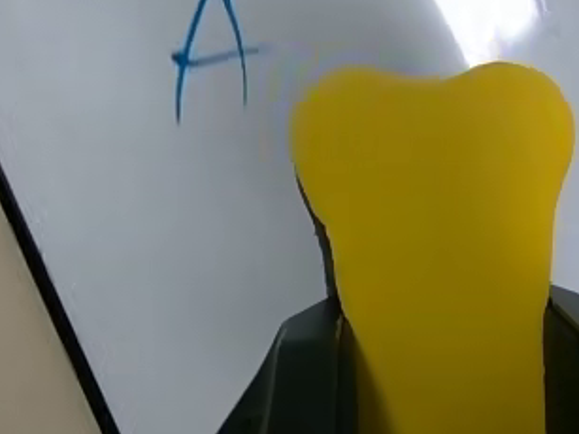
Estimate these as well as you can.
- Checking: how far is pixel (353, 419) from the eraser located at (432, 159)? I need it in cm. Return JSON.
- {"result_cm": 3.2}
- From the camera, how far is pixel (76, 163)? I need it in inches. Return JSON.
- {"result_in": 8.7}
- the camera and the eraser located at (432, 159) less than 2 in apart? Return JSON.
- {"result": false}
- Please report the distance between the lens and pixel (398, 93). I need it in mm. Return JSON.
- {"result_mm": 93}
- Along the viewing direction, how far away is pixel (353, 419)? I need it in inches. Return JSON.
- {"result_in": 3.2}
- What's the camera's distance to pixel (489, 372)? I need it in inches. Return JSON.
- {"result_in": 3.4}
